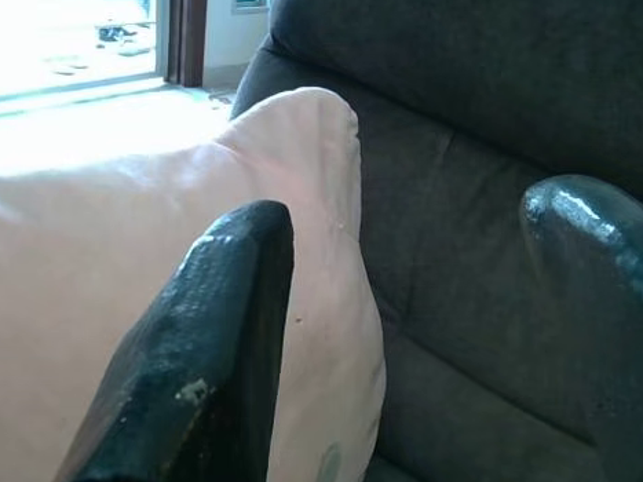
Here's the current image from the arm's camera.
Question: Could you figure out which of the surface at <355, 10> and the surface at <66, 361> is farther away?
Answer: The surface at <355, 10>.

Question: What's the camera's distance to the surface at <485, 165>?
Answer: 485 millimeters.

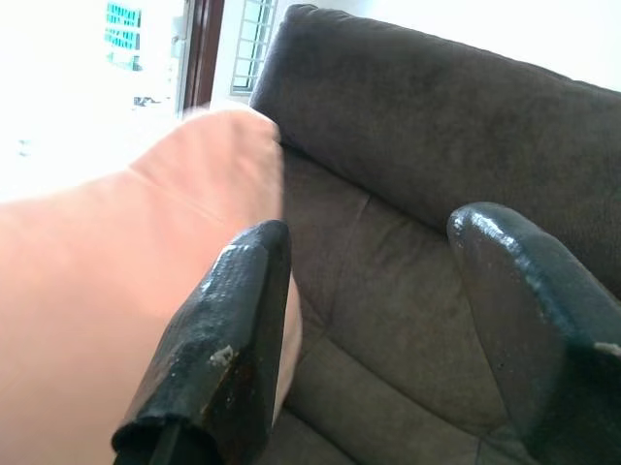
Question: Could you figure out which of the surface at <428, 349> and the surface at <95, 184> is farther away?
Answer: The surface at <428, 349>.

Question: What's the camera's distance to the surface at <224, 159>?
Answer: 277 millimeters.

